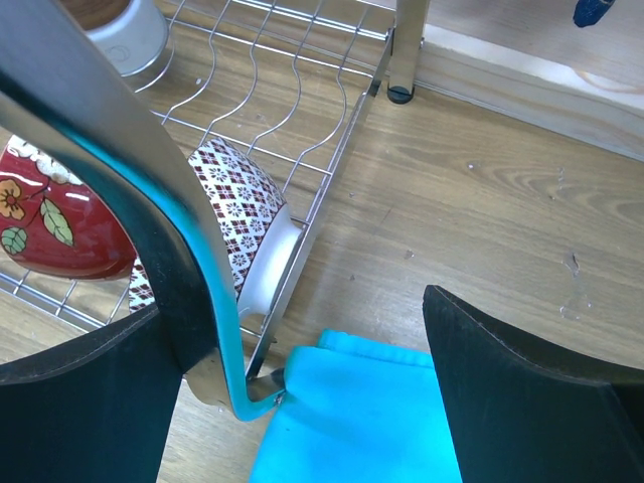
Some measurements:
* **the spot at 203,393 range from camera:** 5.7 inches.
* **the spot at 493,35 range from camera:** 13.6 inches.
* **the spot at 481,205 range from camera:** 12.3 inches.
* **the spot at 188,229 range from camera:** 2.8 inches.
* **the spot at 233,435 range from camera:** 11.3 inches.
